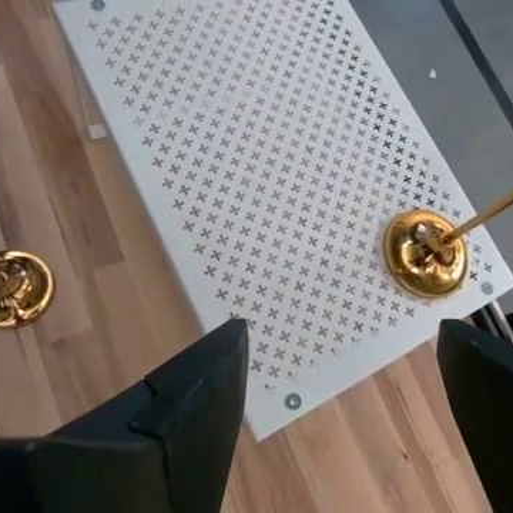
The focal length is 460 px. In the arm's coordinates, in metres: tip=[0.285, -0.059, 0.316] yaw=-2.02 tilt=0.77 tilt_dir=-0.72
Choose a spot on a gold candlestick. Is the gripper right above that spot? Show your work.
Gold candlestick: at (428, 255)
Spot straight below the gripper: (226, 409)
Error right in the image: about 0.118 m
Error up in the image: about 0.096 m
Image right, in the arm's axes = (cos(yaw), sin(yaw)) = (cos(-2.02), sin(-2.02)) = (-0.434, -0.901)
Image up, in the arm's axes = (-sin(yaw), cos(yaw)) = (0.901, -0.434)
Move = error right * image right + error up * image up = 0.118 * (-0.434, -0.901) + 0.096 * (0.901, -0.434) = (0.035, -0.148) m
Target = tip + move = (0.285, -0.059) + (0.035, -0.148) = (0.320, -0.207) m
Length of the move = sqrt(0.035^2 + (-0.148)^2) = 0.152 m
Lined up (within 0.02 m)? 0.152 >= 0.02, so no
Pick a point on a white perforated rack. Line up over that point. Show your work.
White perforated rack: at (270, 170)
Spot straight below the gripper: (226, 409)
Error right in the image: about 0.006 m
Error up in the image: about 0.152 m
Image right, in the arm's axes = (cos(yaw), sin(yaw)) = (cos(-2.02), sin(-2.02)) = (-0.434, -0.901)
Image up, in the arm's axes = (-sin(yaw), cos(yaw)) = (0.901, -0.434)
Move = error right * image right + error up * image up = 0.006 * (-0.434, -0.901) + 0.152 * (0.901, -0.434) = (0.134, -0.071) m
Target = tip + move = (0.285, -0.059) + (0.134, -0.071) = (0.419, -0.130) m
Length of the move = sqrt(0.134^2 + (-0.071)^2) = 0.152 m
Lined up before moving (within 0.02 m)? 0.152 >= 0.02, so no
